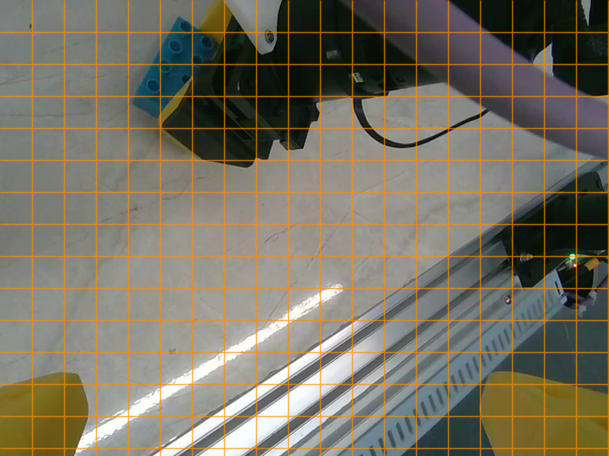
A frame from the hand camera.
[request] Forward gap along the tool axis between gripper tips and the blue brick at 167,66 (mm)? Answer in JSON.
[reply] {"answer_mm": 209}
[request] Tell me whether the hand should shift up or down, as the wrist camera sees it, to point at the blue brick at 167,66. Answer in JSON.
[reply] {"answer": "up"}
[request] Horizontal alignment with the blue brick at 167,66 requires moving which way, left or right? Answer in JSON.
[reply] {"answer": "left"}
